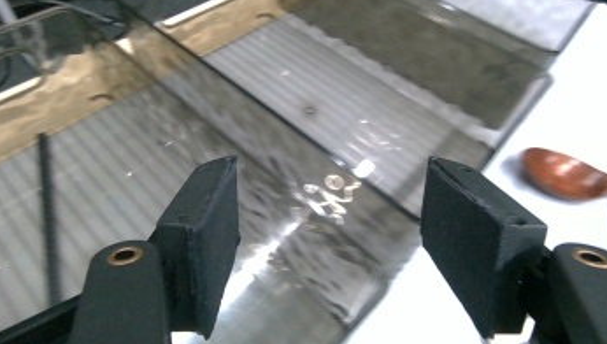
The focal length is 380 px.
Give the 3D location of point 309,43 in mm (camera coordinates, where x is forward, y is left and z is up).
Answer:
(360, -6, 123)

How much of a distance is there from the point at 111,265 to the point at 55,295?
7.29 inches

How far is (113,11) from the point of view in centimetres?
26.3

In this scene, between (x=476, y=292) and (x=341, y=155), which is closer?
(x=476, y=292)

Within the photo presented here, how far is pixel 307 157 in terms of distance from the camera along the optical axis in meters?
0.20

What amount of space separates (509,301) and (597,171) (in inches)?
10.32

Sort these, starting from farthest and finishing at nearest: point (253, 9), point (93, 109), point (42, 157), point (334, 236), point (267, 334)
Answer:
point (253, 9) → point (93, 109) → point (42, 157) → point (267, 334) → point (334, 236)

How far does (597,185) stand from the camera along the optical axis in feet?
0.88

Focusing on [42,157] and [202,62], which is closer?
[202,62]

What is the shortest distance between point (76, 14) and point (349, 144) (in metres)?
0.21

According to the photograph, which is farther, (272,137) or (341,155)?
(341,155)

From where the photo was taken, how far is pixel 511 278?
2.86 inches

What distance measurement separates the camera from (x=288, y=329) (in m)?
0.21

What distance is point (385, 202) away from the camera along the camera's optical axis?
173 mm

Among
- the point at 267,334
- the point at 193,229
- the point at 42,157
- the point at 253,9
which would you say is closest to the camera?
the point at 193,229

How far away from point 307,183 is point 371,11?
171mm

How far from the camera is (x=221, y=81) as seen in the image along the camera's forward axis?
0.21m

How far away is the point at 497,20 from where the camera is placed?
39.8cm

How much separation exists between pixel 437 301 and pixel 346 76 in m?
0.20

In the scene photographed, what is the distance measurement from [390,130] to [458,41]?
80mm

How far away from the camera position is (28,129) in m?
0.27

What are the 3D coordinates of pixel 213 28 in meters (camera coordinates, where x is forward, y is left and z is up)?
(0.342, 0.082, 0.131)

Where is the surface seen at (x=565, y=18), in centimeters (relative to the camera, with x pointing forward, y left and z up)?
(35.9, -25.0, 14.6)
